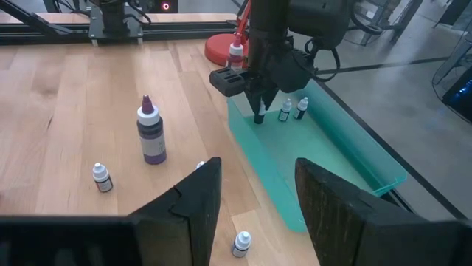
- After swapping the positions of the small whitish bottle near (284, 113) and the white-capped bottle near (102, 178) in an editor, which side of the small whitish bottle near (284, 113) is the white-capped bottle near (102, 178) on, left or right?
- right
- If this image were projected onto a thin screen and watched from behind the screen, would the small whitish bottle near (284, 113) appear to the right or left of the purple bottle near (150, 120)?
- left
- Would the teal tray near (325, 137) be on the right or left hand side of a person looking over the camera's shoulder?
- right
